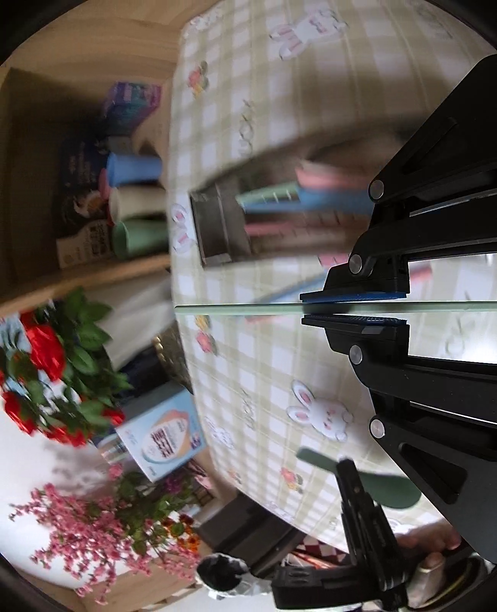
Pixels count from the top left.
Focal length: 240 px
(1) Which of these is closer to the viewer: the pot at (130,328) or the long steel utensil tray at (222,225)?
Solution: Going with the long steel utensil tray.
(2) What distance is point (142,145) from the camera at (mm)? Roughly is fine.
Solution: It's roughly 423 mm from the lens.
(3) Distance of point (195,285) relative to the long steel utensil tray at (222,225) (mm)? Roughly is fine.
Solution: It comes to 117 mm.
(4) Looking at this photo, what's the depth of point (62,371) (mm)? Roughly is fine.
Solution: It's 226 mm away.
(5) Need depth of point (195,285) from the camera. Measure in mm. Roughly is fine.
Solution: Approximately 364 mm.
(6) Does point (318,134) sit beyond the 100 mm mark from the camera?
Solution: Yep.
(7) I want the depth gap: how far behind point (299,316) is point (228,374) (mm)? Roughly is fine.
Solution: Looks like 136 mm.
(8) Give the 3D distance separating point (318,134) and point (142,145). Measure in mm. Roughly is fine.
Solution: Just about 479 mm.
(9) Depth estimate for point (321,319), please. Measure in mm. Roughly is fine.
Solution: I'd say 100 mm.
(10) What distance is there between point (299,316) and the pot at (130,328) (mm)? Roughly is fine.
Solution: About 283 mm, straight-line.
